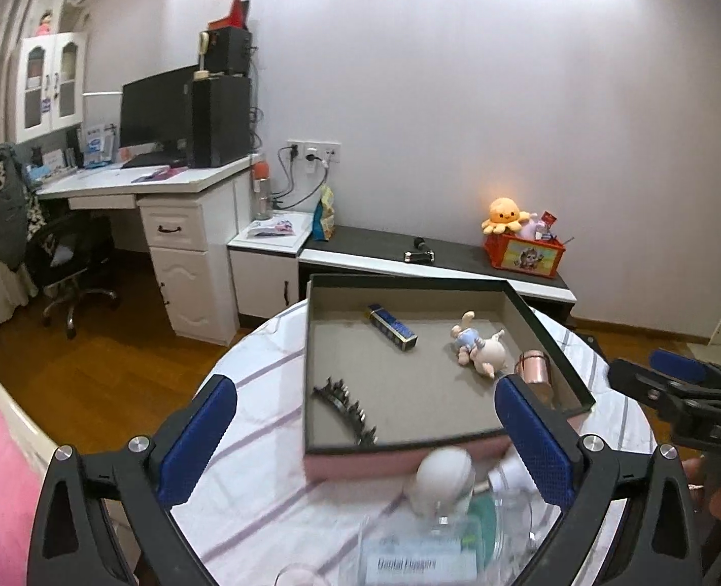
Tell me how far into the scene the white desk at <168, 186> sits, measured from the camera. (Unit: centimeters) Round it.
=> 89
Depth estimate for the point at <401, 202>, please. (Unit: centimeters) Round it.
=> 138
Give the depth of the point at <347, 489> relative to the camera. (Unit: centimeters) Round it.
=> 22
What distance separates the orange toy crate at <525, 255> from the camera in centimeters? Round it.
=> 120
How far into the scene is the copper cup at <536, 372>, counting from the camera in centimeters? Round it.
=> 29
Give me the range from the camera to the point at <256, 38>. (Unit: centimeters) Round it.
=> 100
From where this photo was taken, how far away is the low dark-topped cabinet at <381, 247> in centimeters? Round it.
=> 130
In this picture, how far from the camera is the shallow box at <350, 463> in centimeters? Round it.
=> 21
